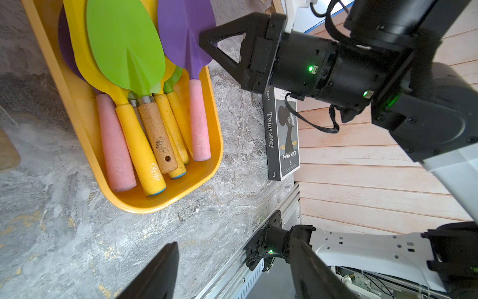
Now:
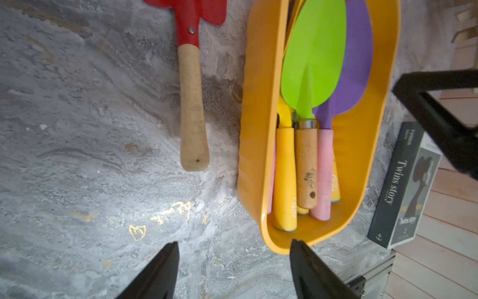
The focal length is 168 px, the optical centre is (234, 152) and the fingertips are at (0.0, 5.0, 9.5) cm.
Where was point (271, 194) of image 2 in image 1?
[132, 168]
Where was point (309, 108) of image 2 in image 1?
[142, 86]
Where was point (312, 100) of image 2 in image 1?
[147, 78]
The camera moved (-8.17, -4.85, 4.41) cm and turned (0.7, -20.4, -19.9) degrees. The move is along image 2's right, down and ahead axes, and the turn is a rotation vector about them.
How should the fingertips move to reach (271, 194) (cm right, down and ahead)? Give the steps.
Match in image 1: (132, 168)
Lens distortion: small
Without the rotation = (132, 168) rotated by (-0.7, 20.4, 19.9) degrees = (201, 146)
Shift in x = 201 - 271 = -70 px
Pixels from centre = 201 - 234 = -33 px
Depth = (focal length * move right - pixels from centre * move ahead) / shift = (168 * (-8.17) - (-33) * 4.41) / (-70) = (-1372.56 - (-145.53)) / (-70) = -1227.03 / (-70) = 17.5 cm
Right of the camera ~ 3.9 cm
Down from the camera ~ 4.0 cm
From the fingertips = (right, down, depth) - fingertips = (3.9, 4.0, 17.5) - (0.0, 5.0, 9.5) = (3.9, -1.0, 8.0) cm
Between the fingers? no
